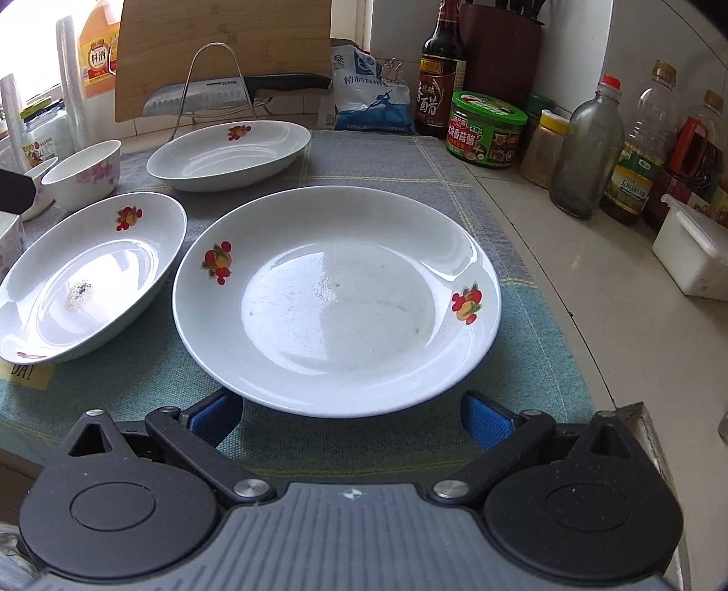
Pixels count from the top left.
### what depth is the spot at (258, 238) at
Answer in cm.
22.7 cm

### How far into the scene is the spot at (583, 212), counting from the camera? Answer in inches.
12.3 in

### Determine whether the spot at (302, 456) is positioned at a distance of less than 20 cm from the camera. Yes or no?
yes

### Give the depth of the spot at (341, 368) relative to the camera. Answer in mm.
172 mm

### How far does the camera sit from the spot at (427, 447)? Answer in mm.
149 mm

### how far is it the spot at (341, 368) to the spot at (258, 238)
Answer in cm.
11.4 cm

